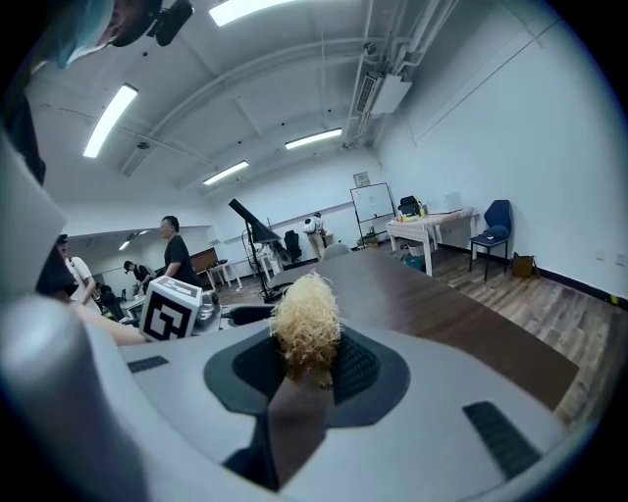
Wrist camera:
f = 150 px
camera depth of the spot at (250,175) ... 4.00 m.
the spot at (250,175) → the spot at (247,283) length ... 3.20 m.
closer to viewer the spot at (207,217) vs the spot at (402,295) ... The spot at (402,295).
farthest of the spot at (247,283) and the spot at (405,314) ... The spot at (247,283).
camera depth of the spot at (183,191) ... 3.33 m.
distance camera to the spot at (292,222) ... 4.28 m.
